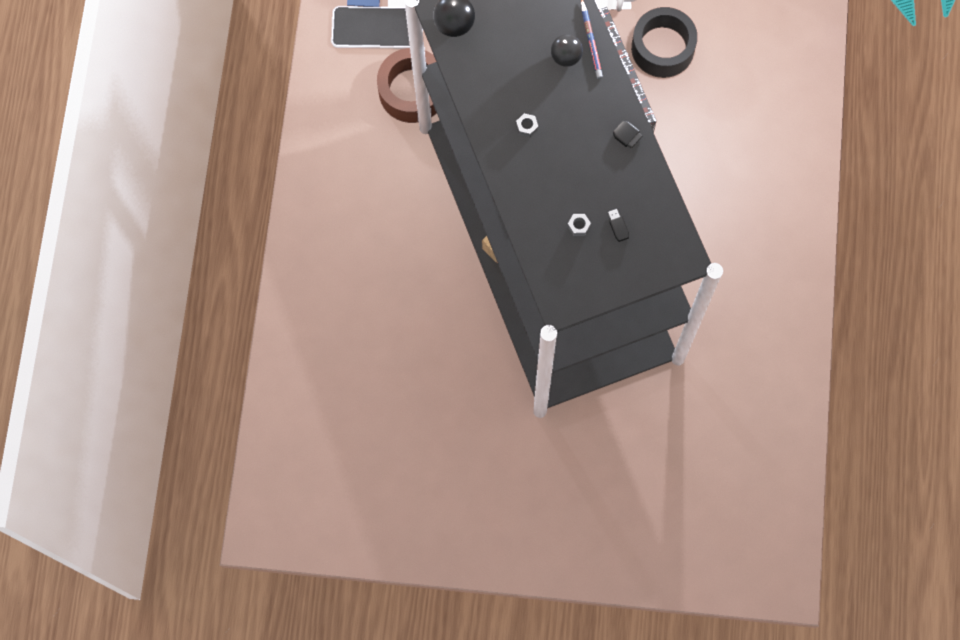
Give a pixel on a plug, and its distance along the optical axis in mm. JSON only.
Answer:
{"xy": [618, 226], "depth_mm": 2195}

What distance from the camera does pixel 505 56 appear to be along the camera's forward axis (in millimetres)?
2271

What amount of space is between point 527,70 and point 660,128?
1.725 ft

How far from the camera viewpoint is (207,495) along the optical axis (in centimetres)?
320.6

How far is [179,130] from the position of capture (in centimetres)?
310.7

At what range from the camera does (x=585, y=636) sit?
3128 mm

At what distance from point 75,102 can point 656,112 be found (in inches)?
36.44

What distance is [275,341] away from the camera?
264.7 cm

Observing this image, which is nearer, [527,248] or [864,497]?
[527,248]

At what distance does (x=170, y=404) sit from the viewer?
128.13 inches

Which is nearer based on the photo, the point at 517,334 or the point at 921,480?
the point at 517,334

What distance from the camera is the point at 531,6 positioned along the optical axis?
7.516 ft

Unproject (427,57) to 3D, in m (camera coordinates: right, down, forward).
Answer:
(-0.085, -0.425, 2.723)

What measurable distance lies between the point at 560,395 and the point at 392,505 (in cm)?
31.0

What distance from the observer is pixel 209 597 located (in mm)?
3154

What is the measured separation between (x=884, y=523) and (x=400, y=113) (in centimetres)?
123.7

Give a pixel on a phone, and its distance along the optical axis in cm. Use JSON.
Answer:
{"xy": [370, 27], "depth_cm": 278.2}

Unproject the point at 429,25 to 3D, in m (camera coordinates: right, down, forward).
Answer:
(-0.069, -0.400, 2.285)

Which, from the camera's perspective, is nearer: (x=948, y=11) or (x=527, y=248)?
(x=527, y=248)
